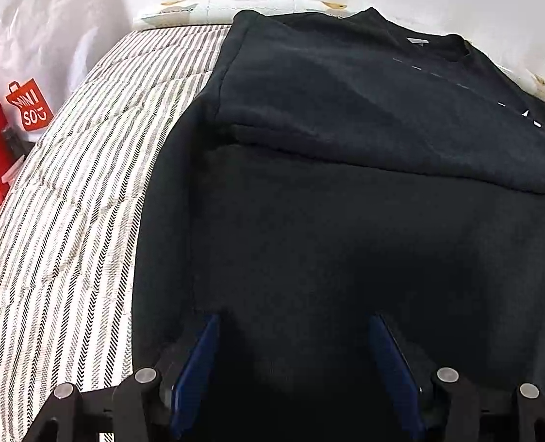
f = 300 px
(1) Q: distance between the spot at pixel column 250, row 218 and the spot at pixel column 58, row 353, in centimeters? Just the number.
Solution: 12.0
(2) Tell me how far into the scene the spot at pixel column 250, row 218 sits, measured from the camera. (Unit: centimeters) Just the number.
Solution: 14.6
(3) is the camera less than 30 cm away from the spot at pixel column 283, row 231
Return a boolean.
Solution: True
